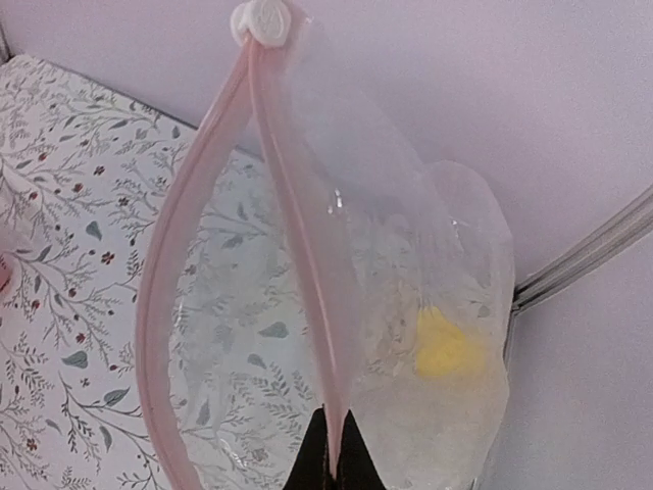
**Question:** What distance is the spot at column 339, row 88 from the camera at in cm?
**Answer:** It's 36.5 cm away.

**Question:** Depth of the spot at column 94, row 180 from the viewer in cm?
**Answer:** 39.7 cm.

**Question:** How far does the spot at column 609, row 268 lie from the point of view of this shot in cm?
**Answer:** Roughly 33.5 cm.

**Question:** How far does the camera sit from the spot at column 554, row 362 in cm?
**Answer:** 36.1 cm, roughly.

